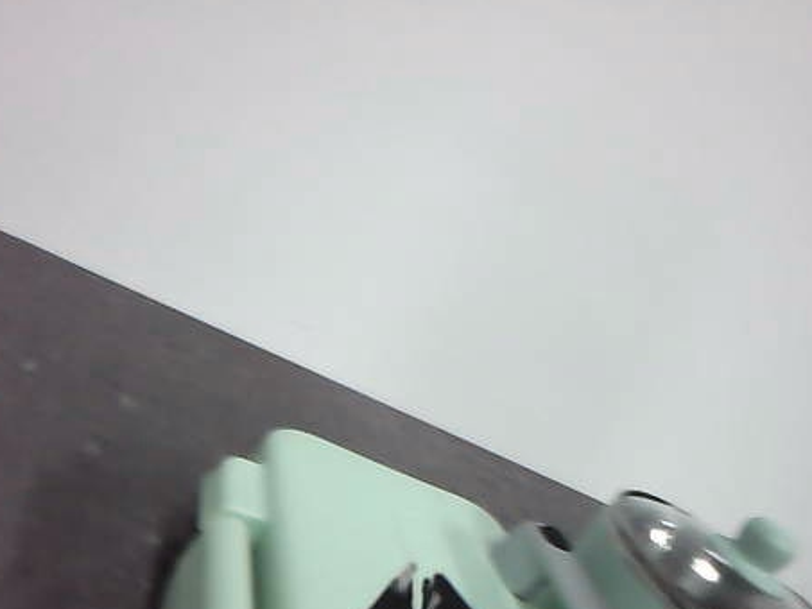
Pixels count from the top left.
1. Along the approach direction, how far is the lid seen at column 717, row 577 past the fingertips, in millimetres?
280 millimetres
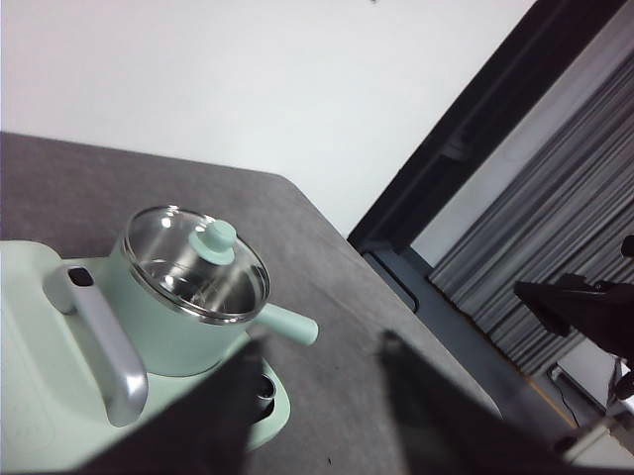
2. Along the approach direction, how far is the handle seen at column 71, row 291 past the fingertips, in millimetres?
217 millimetres
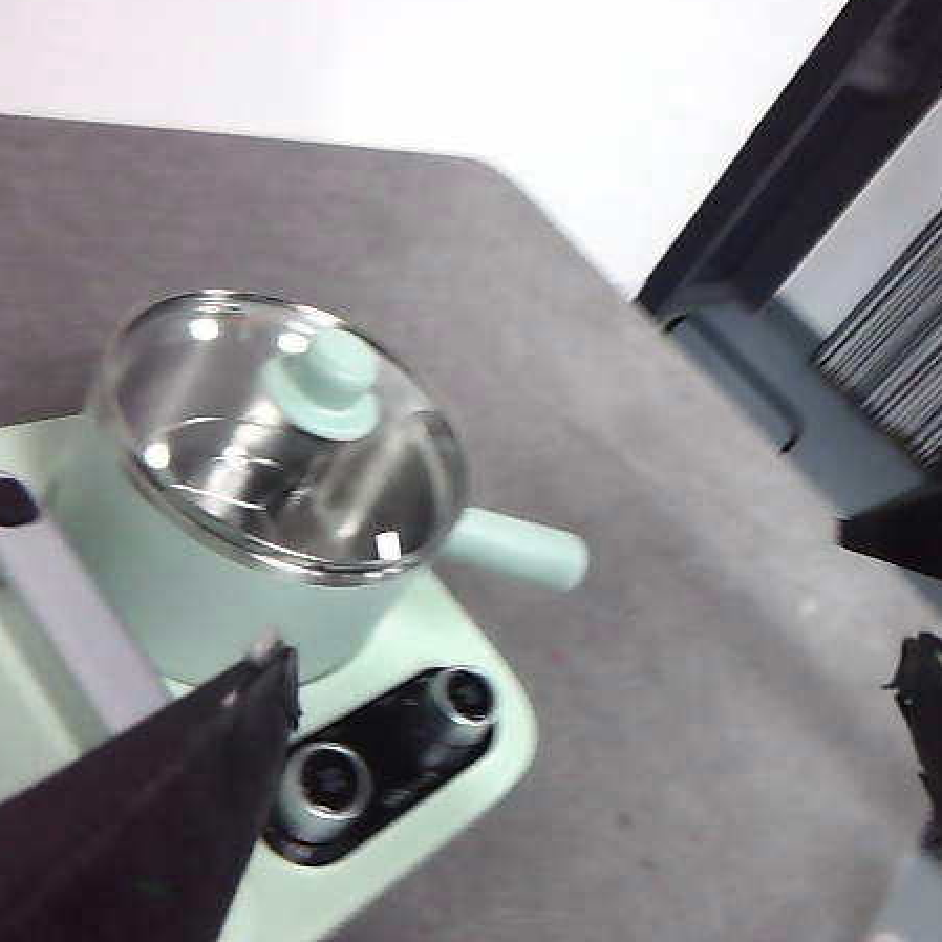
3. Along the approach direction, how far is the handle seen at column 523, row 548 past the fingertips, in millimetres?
329 millimetres
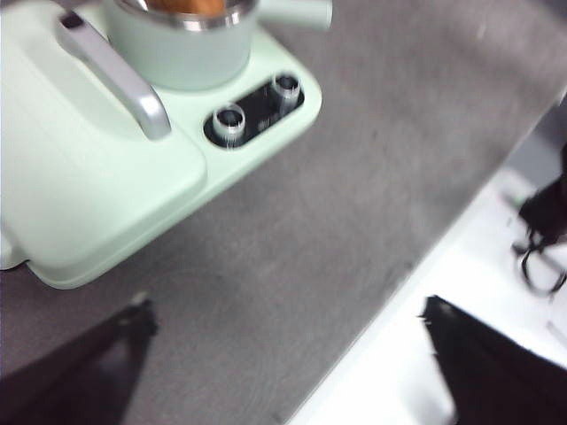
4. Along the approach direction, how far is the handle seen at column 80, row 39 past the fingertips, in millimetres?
271 millimetres
